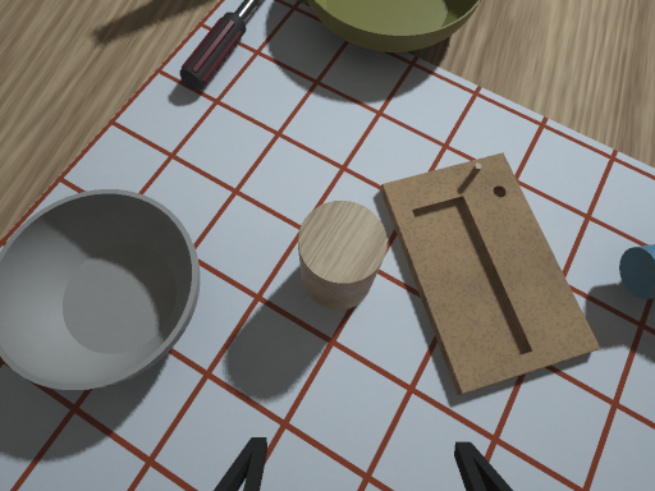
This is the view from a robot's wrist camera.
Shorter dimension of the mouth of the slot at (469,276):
0.035 m
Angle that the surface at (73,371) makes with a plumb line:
31°
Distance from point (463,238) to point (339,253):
0.106 m
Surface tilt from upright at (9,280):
13°
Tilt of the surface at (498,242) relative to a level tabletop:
0°
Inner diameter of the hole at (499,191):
0.008 m
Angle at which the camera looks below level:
70°
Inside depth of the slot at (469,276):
0.006 m
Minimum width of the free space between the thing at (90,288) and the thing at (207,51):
0.101 m
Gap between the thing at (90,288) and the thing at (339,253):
0.054 m
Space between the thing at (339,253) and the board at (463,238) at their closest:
0.023 m
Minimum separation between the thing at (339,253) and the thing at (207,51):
0.142 m
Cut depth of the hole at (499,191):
0.005 m
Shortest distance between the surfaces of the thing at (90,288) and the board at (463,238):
0.122 m
